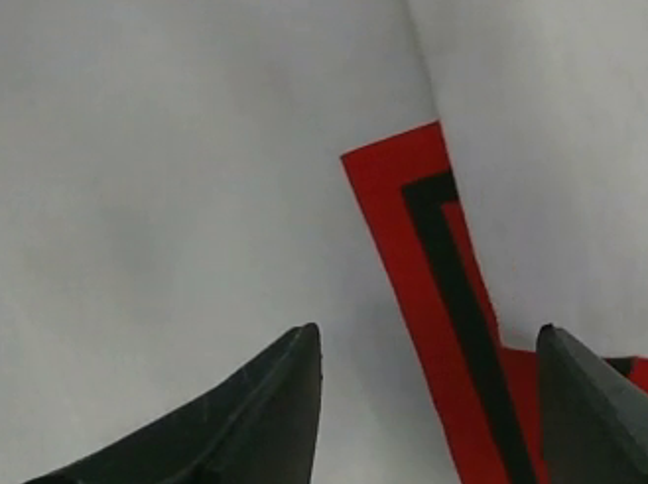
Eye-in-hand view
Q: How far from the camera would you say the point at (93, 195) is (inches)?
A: 7.0 inches.
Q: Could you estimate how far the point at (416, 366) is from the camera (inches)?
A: 6.8 inches.
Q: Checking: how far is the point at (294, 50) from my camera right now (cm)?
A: 16.1 centimetres.
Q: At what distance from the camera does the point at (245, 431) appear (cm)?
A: 9.4 centimetres.
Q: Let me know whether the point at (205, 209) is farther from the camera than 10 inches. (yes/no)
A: No.
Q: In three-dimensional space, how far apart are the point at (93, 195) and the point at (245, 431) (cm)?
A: 10.0 centimetres.
